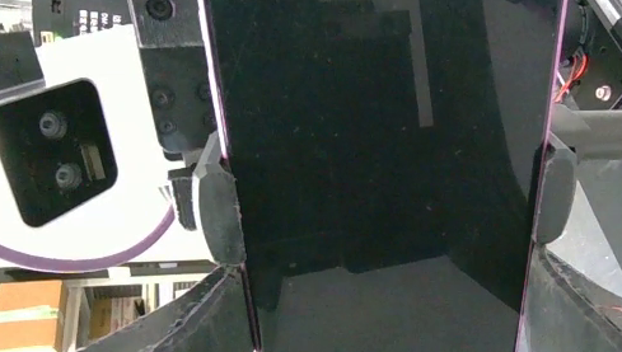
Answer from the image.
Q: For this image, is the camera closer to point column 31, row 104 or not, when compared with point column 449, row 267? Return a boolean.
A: false
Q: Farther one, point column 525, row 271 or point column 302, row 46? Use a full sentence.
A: Of point column 525, row 271 and point column 302, row 46, the one with the larger depth is point column 525, row 271.
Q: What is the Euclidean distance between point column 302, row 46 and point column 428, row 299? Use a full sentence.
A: Point column 428, row 299 lies at a distance from point column 302, row 46 of about 6.9 cm.
